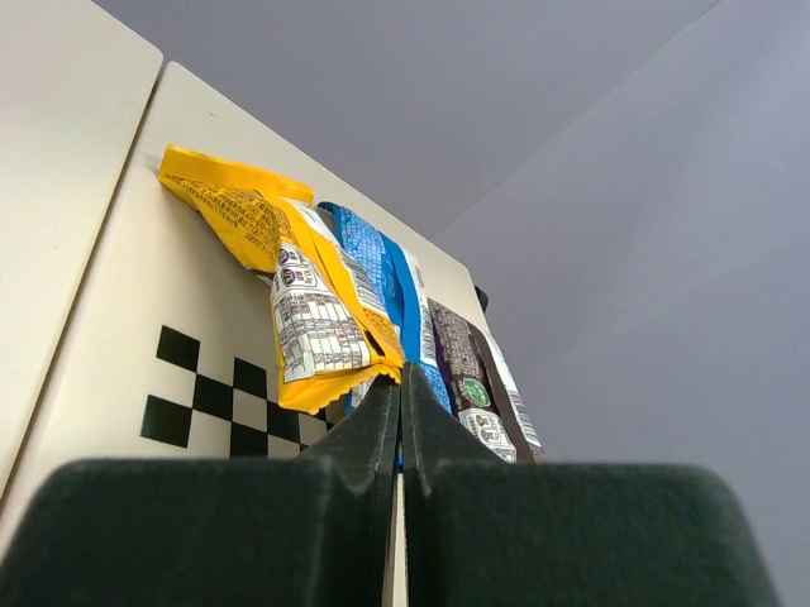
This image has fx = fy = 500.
Input: how much further does the gripper need to advance to be level with the dark brown bag seen at x=475, y=380
Round it. Answer in a sentence.
Output: Looking down the gripper's axis, the fingertips are behind the dark brown bag seen at x=475, y=380 by 0.05 metres.
Input: How big is the sideways gap from the hand to the dark brown bag seen at x=475, y=380, and which way? Round it. Answer in a sentence.
Output: The horizontal offset in the image from the tool tip to the dark brown bag seen at x=475, y=380 is 0.03 metres right.
Input: Does the yellow bag seen at x=285, y=297 lie on the left-hand or right-hand side of the gripper? Answer in a sentence.
Output: The yellow bag seen at x=285, y=297 lies to the gripper's left.
